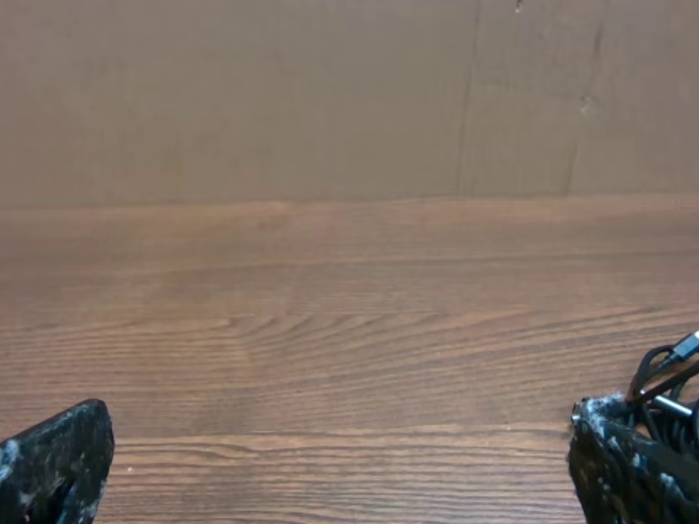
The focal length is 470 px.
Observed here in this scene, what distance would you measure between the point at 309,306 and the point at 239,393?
11.1 cm

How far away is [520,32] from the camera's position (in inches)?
20.95

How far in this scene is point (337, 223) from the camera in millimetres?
560

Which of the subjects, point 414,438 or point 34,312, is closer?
point 414,438

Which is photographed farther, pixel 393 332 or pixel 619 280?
pixel 619 280

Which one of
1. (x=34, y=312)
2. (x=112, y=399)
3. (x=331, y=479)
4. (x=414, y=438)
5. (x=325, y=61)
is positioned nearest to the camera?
(x=331, y=479)

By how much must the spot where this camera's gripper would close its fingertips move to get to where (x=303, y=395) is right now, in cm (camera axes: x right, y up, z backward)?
(-3.0, -5.8, -23.1)

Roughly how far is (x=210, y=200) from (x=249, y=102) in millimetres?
139

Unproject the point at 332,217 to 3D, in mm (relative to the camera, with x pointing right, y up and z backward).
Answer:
(-20, 53, -572)

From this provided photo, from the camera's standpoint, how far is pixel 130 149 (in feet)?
1.93

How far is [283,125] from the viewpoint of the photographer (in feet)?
1.89

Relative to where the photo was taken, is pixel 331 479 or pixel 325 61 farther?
pixel 325 61

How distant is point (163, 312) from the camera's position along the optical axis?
0.41 m

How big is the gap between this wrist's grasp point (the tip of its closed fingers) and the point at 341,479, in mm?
198

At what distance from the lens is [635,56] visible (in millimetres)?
547

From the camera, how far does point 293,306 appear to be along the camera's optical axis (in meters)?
0.42

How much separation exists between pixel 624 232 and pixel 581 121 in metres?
0.15

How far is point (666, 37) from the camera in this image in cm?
53.7

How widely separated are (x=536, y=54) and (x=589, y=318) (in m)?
0.32

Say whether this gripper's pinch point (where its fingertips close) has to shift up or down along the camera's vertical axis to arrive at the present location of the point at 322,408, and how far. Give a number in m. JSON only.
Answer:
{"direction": "down", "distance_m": 0.064}

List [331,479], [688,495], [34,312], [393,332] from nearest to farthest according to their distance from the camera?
[688,495] → [331,479] → [393,332] → [34,312]

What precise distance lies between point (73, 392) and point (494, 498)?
0.29m

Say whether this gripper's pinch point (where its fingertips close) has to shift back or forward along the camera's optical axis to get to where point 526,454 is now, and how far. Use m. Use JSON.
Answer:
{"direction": "forward", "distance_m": 0.186}

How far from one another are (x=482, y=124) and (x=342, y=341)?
0.35m

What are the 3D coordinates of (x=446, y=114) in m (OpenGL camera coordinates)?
(0.117, 0.179, -0.574)

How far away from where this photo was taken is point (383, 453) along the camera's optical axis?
0.933 feet

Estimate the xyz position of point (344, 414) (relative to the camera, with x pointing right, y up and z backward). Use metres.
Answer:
(-0.003, -0.100, -0.312)
